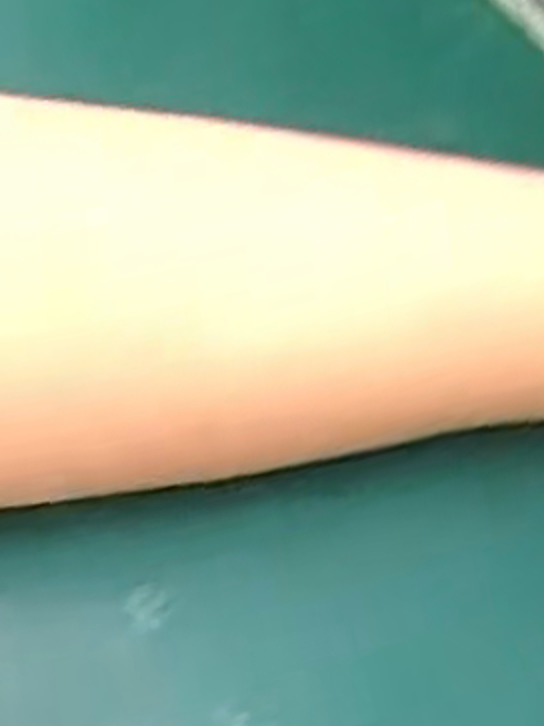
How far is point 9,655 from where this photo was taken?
0.275m

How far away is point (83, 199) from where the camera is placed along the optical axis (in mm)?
271

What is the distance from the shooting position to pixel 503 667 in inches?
10.68

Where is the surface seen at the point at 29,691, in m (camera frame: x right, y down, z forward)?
(-0.049, 0.067, 0.271)

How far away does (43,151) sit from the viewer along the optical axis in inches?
10.61

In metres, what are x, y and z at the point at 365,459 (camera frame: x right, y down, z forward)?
(0.020, 0.021, 0.290)

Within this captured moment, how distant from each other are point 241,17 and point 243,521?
0.913 ft

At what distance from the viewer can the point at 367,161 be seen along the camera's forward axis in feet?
0.911

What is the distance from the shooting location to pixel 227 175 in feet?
0.906

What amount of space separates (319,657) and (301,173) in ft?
0.320

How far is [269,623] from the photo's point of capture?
0.276 meters

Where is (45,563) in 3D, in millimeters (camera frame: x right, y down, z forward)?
(-49, 43, 289)

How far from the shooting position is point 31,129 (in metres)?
0.271

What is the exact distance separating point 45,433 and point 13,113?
0.062m

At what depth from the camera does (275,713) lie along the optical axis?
0.268 metres

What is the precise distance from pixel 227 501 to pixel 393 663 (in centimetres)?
5.1

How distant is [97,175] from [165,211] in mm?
15
